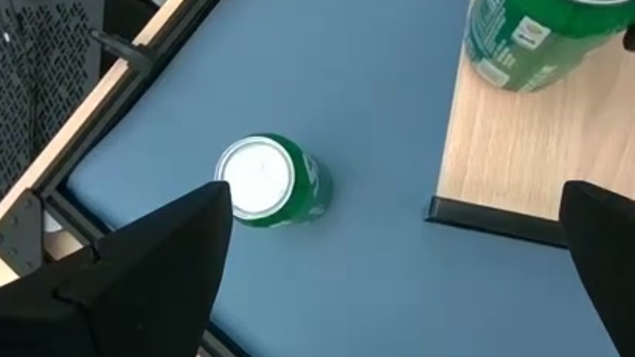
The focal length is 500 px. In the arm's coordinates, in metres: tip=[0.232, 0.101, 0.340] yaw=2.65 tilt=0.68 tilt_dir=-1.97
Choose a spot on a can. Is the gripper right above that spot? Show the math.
Can: pixel (278, 180)
Spot straight below the gripper: (395, 268)
Offset right in the picture ≈ -0.079 m
Offset up in the picture ≈ 0.054 m
Picture right, in the arm's axes = (cos(yaw), sin(yaw)) = (cos(2.65), sin(2.65)) = (-0.882, 0.472)
Picture up, in the arm's axes = (-sin(yaw), cos(yaw)) = (-0.472, -0.882)
Move = offset right × picture right + offset up × picture up = -0.079 × (-0.882, 0.472) + 0.054 × (-0.472, -0.882) = (0.044, -0.085) m
Goal = tip + move = (0.232, 0.101) + (0.044, -0.085) = (0.276, 0.016) m
Distance to move = √(0.044² + (-0.085)²) = 0.096 m
Lined up (within 0.02 m)? 0.096 ≥ 0.02, so no
